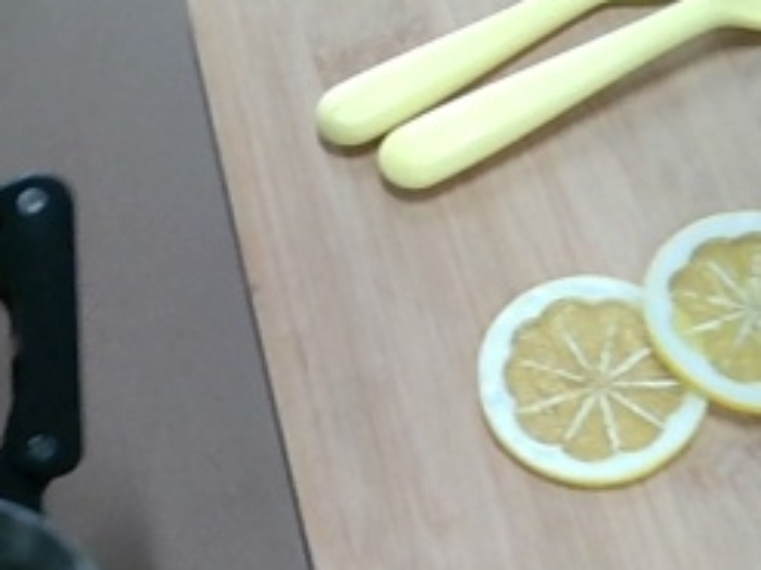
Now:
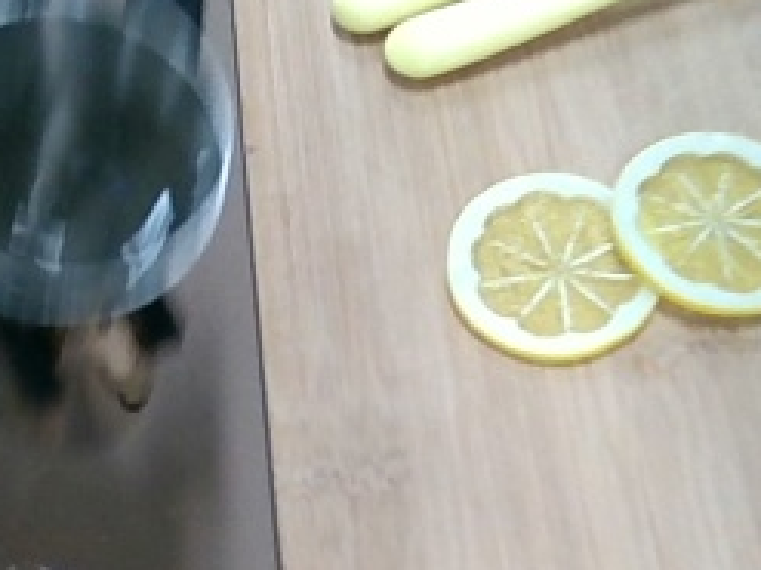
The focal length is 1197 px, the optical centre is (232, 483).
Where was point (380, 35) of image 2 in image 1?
[371, 146]
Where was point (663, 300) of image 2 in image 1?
[713, 404]
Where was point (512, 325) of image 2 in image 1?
[558, 451]
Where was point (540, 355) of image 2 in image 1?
[592, 480]
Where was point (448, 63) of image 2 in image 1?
[447, 167]
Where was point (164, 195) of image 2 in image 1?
moved
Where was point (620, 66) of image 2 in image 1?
[628, 147]
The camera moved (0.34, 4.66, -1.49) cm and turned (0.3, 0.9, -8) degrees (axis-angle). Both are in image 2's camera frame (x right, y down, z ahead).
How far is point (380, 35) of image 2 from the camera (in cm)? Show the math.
Same point in image 1: (371, 146)
Lens distortion: small
Corrected for the turn = (371, 146) rotated by (-0.3, -0.9, 8) degrees = (397, 175)
Disparity in y = 175 - 35 = 140 px
Pixels from centre = 175 - 483 = -308 px
Depth = (focal length * move down - pixels from centre * move ahead) / disparity = (1197 * 4.66 - (-308) * (-1.49)) / 140 = (5578.02 - 458.92) / 140 = 5119.1 / 140 = 36.6 cm
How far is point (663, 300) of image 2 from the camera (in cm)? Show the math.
Same point in image 1: (713, 404)
Lens distortion: small
Corrected for the turn = (713, 404) rotated by (-0.3, -0.9, 8) degrees = (697, 477)
Disparity in y = 477 - 300 = 177 px
Pixels from centre = 477 - 483 = -6 px
Depth = (focal length * move down - pixels from centre * move ahead) / disparity = (1197 * 4.66 - (-6) * (-1.49)) / 177 = (5578.02 - 8.94) / 177 = 5569.08 / 177 = 31.5 cm
